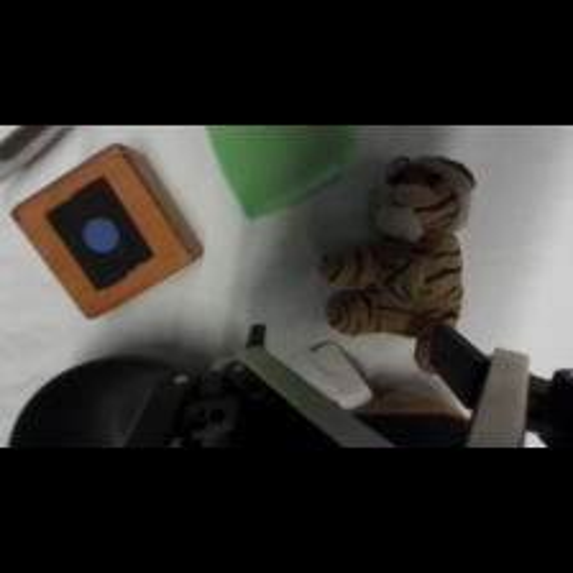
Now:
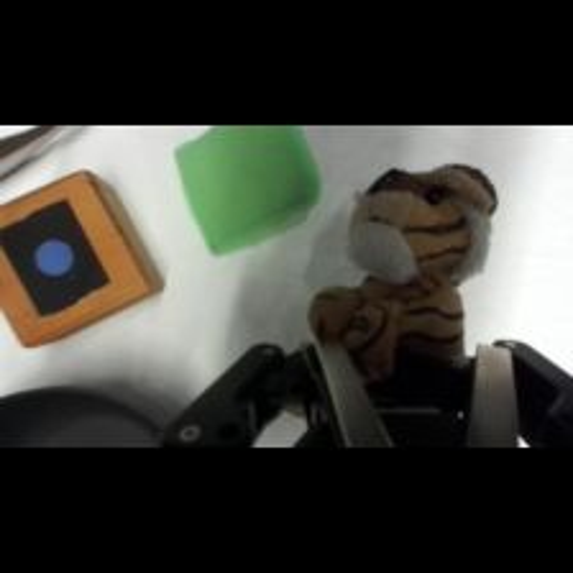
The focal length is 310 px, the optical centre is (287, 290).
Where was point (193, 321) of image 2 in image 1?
[233, 284]
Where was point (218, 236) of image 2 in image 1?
[252, 200]
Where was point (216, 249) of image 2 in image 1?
[250, 213]
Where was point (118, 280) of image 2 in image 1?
[162, 253]
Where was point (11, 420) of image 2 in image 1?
[89, 379]
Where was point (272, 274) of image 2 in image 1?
[306, 235]
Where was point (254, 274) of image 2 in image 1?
[289, 236]
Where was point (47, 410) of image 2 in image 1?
[116, 369]
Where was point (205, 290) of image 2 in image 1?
[242, 254]
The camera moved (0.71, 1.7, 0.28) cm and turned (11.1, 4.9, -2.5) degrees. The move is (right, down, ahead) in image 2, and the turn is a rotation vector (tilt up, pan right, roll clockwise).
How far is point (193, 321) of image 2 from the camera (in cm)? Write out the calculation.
Match in image 1: (233, 284)
Lens distortion: small
With the camera's turn undone = (233, 284) rotated by (-11.1, -4.9, 2.5) degrees = (203, 342)
Disparity in y = 342 − 321 = 21 px
Pixels from centre = 342 − 290 = 52 px
Depth = (focal length × move down − pixels from centre × move ahead) / disparity = (310 × 1.7 − 52 × 0.28) / 21 = (527 − 14.56) / 21 = 512.44 / 21 = 24.4 cm
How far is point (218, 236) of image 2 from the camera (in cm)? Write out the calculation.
Match in image 1: (252, 200)
Lens distortion: small
With the camera's turn undone = (252, 200) rotated by (-11.1, -4.9, 2.5) degrees = (229, 260)
Disparity in y = 260 − 236 = 24 px
Pixels from centre = 260 − 290 = -30 px
Depth = (focal length × move down − pixels from centre × move ahead) / disparity = (310 × 1.7 − (-30) × 0.28) / 24 = (527 − (-8.4)) / 24 = 535.4 / 24 = 22.3 cm
